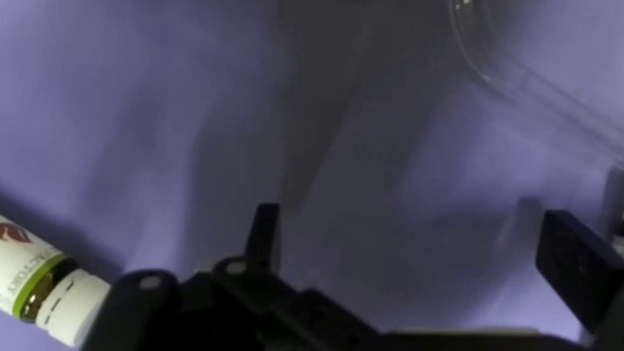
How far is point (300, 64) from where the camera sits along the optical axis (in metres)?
0.174

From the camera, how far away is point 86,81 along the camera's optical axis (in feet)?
0.578

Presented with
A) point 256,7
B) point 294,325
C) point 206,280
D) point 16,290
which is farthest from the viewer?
point 256,7

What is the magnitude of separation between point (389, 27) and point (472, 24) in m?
0.030

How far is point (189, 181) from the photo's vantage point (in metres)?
0.175

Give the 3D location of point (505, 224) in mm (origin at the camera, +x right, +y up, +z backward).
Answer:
(69, -18, -171)

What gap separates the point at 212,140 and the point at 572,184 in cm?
13.0

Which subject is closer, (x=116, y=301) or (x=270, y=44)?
(x=116, y=301)

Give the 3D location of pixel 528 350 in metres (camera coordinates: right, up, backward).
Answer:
(0.041, -0.033, -0.092)

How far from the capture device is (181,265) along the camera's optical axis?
17.5 centimetres

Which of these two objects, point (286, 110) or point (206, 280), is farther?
point (286, 110)

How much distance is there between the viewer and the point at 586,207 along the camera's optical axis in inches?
6.70

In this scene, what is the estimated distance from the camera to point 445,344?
0.093 metres

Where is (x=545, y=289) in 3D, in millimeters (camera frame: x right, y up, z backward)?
(83, -41, -171)

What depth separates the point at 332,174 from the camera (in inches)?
6.82

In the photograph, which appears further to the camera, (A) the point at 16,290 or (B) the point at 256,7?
(B) the point at 256,7

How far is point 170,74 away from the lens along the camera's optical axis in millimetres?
175

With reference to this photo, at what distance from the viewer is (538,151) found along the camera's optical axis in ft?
0.560

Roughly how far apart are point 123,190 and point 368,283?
94mm

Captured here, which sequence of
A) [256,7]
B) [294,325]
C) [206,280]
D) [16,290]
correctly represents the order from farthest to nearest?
[256,7], [16,290], [206,280], [294,325]

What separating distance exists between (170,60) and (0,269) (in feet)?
0.286

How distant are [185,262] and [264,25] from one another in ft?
0.296

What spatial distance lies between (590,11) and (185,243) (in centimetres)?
16.7
